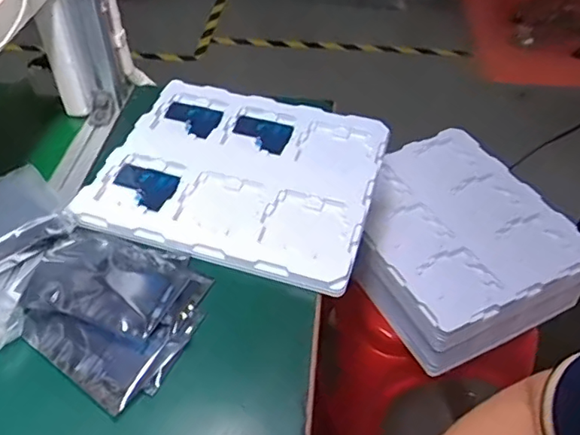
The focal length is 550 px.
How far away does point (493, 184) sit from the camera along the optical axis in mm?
879

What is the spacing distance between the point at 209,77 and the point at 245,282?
1.878 meters

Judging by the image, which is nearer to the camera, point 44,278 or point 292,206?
point 44,278

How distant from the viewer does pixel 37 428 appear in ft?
1.465

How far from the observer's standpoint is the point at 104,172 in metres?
0.651

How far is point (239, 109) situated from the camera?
75.2 cm

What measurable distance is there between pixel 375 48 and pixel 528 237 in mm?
1669

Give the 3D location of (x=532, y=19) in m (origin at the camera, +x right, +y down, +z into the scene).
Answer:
(1.033, -0.844, 2.374)

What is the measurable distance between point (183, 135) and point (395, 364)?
0.472 metres

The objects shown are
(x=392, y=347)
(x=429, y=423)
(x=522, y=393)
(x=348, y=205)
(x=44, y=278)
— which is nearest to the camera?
(x=522, y=393)

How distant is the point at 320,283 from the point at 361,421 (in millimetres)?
467

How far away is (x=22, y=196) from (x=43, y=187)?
2.4 centimetres

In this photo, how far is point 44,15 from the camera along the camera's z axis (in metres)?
0.654

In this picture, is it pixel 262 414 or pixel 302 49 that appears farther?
pixel 302 49

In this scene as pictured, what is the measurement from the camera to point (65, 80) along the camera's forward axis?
2.332 feet

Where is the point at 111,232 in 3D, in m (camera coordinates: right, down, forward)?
(-0.195, 0.016, 0.591)

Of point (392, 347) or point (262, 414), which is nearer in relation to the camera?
point (262, 414)

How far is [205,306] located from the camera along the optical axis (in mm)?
541

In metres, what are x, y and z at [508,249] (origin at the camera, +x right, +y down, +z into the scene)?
(0.310, 0.045, 0.793)

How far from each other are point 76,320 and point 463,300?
0.486 meters

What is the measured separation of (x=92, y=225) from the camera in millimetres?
593

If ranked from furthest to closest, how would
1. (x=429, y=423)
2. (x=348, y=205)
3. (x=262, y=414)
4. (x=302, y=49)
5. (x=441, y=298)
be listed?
1. (x=302, y=49)
2. (x=429, y=423)
3. (x=441, y=298)
4. (x=348, y=205)
5. (x=262, y=414)

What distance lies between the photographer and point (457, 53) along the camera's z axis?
230.3cm
